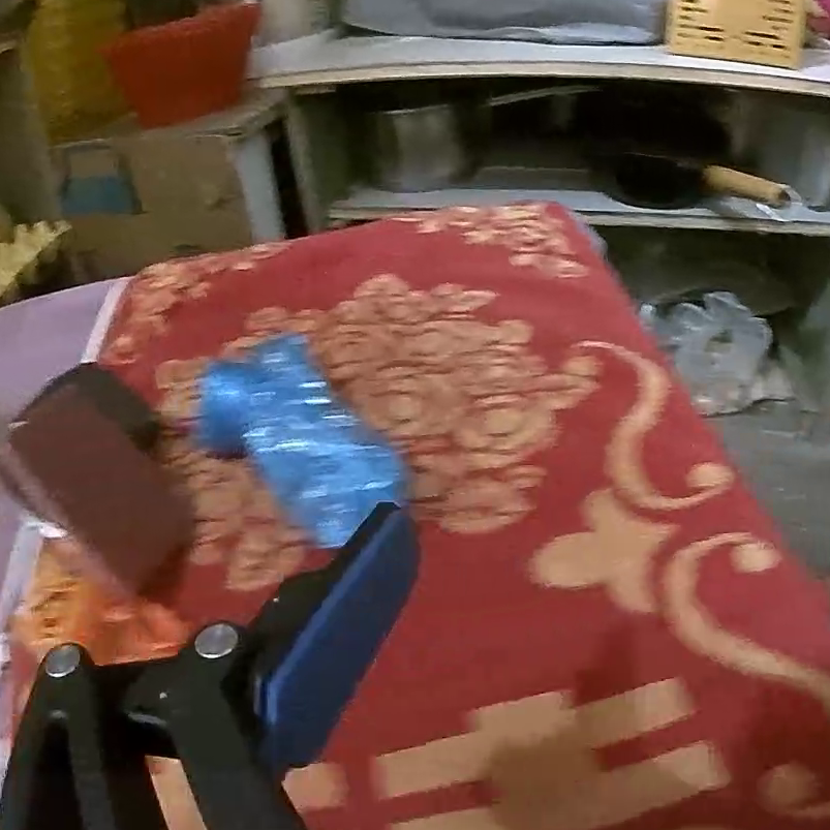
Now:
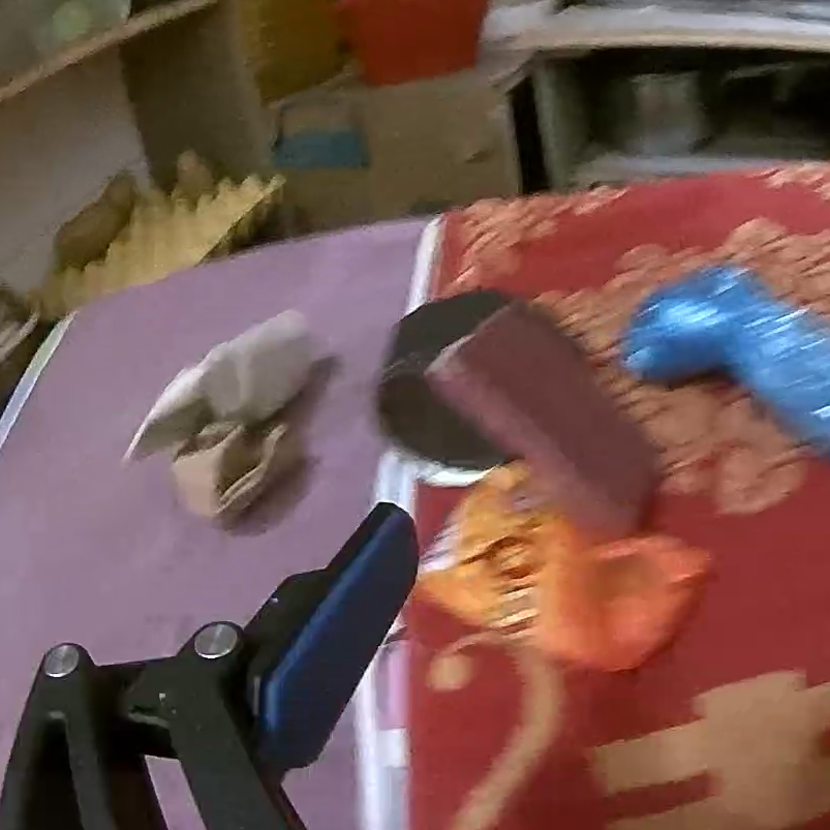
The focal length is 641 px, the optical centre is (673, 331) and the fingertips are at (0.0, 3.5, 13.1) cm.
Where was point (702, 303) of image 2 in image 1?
[237, 378]
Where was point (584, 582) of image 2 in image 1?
[85, 637]
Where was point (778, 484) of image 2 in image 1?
[278, 565]
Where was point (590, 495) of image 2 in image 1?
[94, 563]
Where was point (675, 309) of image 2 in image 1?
[216, 384]
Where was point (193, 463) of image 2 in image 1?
out of view
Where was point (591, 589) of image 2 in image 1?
[90, 644]
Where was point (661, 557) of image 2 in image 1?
[155, 624]
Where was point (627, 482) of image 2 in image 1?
[141, 552]
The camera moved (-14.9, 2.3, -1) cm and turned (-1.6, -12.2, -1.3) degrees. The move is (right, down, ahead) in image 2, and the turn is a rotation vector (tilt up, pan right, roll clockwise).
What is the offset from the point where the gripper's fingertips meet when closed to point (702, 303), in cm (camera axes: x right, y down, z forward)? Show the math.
In image 1: (237, 378)
Lens distortion: too large to triangulate
Depth ~ 27.5 cm
Right of the camera = (x - centre x) * depth / focal length = (702 - 673) * 27.5 / 641 = 1.2 cm
Down from the camera = (y - centre y) * depth / focal length = (303 - 331) * 27.5 / 641 = -1.2 cm
Offset = (right, down, depth) - fingertips = (1.2, -1.2, 27.5) - (0.0, 3.5, 13.1) = (1.2, -4.7, 14.4) cm
Between the fingers? no
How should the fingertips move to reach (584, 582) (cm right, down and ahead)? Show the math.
In image 1: (85, 637)
Lens distortion: too large to triangulate
Depth ~ 18.4 cm
Right of the camera ~ -2.7 cm
Down from the camera ~ 7.7 cm
Offset = (right, down, depth) - fingertips = (-2.7, 7.7, 18.4) - (0.0, 3.5, 13.1) = (-2.7, 4.2, 5.3) cm
Between the fingers? no
